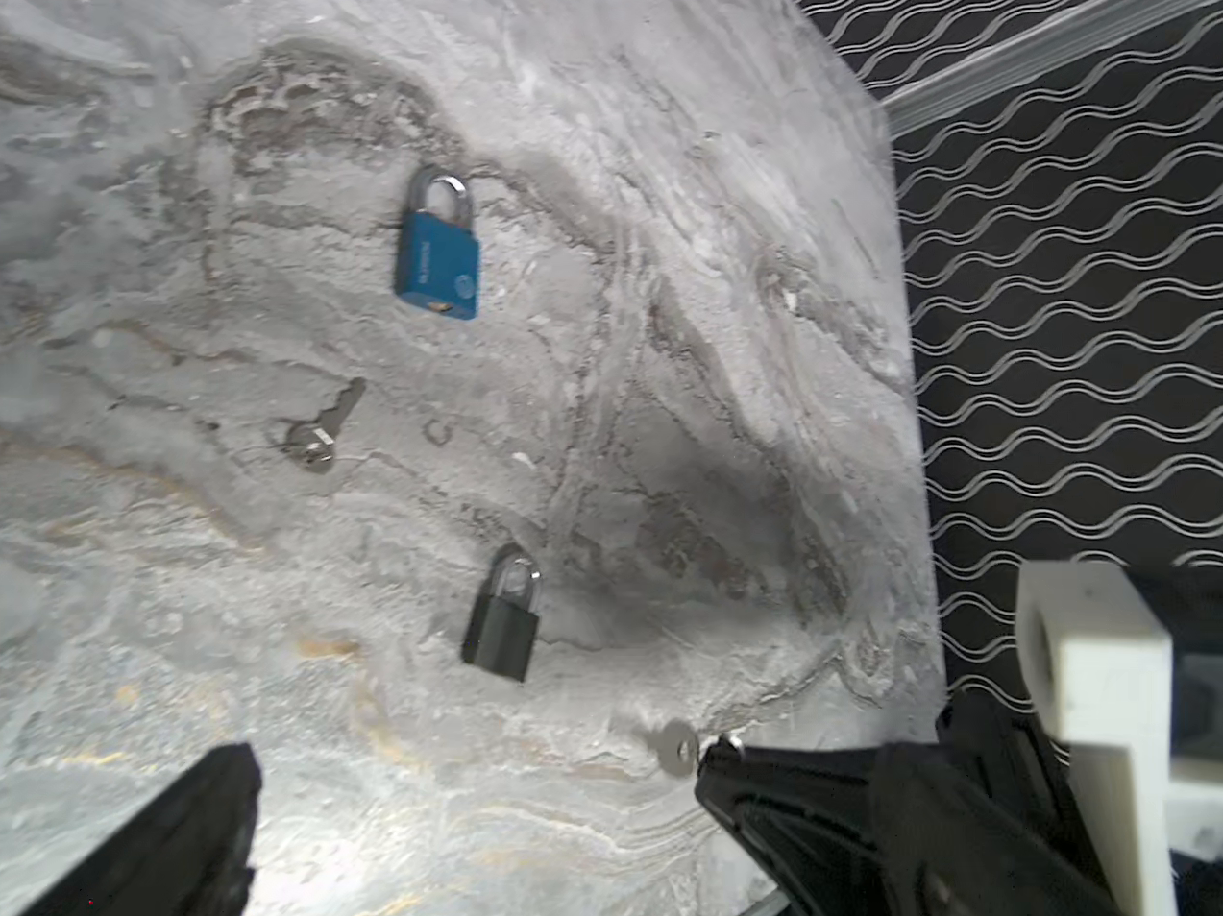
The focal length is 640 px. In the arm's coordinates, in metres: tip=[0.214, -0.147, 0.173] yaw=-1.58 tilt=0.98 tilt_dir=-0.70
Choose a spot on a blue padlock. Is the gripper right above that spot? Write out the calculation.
Blue padlock: at (441, 258)
Spot straight below the gripper: (207, 670)
Offset right in the image ≈ 0.072 m
Offset up in the image ≈ 0.153 m
Image right, in the arm's axes = (cos(yaw), sin(yaw)) = (cos(-1.58), sin(-1.58)) = (-0.009, -1.000)
Image up, in the arm's axes = (-sin(yaw), cos(yaw)) = (1.000, -0.009)
Move = offset right · image right + offset up · image up = 0.072 · (-0.009, -1.000) + 0.153 · (1.000, -0.009) = (0.152, -0.073) m
New position = tip + move = (0.214, -0.147) + (0.152, -0.073) = (0.366, -0.220) m
Length of the move = √(0.152² + (-0.073)²) = 0.169 m
Lined up (within 0.02 m)? 0.169 ≥ 0.02, so no
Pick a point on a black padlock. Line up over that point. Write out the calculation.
Black padlock: at (499, 642)
Spot straight below the gripper: (207, 670)
Offset right in the image ≈ 0.113 m
Offset up in the image ≈ 0.001 m
Image right, in the arm's axes = (cos(yaw), sin(yaw)) = (cos(-1.58), sin(-1.58)) = (-0.009, -1.000)
Image up, in the arm's axes = (-sin(yaw), cos(yaw)) = (1.000, -0.009)
Move = offset right · image right + offset up · image up = 0.113 · (-0.009, -1.000) + 0.001 · (1.000, -0.009) = (0.000, -0.113) m
New position = tip + move = (0.214, -0.147) + (0.000, -0.113) = (0.214, -0.260) m
Length of the move = √(0.000² + (-0.113)²) = 0.113 m
Lined up before moving (within 0.02 m)? 0.113 ≥ 0.02, so no
